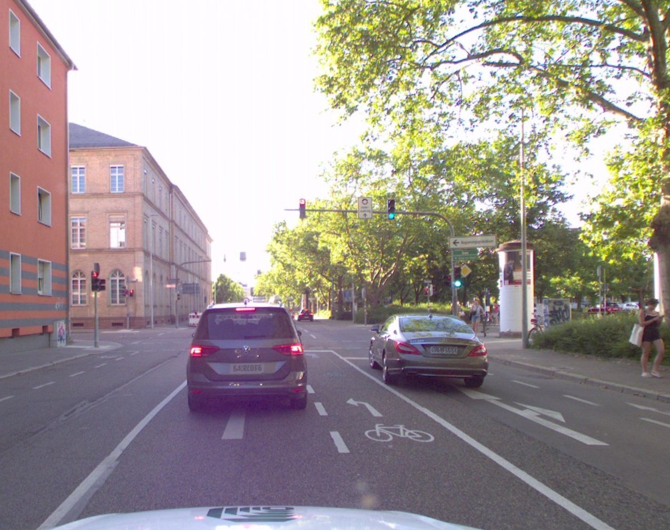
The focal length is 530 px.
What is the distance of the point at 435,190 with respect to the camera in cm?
5108

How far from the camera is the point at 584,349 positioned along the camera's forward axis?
16.1 meters

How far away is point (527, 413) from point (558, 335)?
10.2m

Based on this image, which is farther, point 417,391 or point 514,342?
point 514,342

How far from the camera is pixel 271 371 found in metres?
7.24

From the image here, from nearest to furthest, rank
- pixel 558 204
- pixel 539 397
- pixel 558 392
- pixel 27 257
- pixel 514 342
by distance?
pixel 539 397, pixel 558 392, pixel 27 257, pixel 514 342, pixel 558 204

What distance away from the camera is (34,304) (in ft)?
59.1

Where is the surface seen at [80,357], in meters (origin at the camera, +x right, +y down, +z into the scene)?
(-8.55, 3.03, 16.40)

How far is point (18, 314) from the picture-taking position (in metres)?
16.7

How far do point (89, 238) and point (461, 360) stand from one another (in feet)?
115

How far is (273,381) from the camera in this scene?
282 inches

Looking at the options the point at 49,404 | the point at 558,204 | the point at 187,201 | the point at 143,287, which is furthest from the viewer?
the point at 187,201

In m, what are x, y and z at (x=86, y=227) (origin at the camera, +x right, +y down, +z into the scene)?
(-18.94, -2.90, 37.91)

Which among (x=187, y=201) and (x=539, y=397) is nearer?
(x=539, y=397)

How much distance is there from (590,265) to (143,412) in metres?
51.6

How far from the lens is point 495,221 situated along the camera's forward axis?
45095 mm

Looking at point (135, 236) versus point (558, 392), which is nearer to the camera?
point (558, 392)

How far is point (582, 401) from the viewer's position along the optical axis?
9.32 metres

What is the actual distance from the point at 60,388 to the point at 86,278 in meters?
31.3

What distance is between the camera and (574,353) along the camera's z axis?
54.0 ft

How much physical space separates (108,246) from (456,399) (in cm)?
3495

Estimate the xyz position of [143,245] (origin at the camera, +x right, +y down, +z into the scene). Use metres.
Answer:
(-14.67, -1.50, 38.49)

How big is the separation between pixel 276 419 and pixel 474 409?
9.95 ft
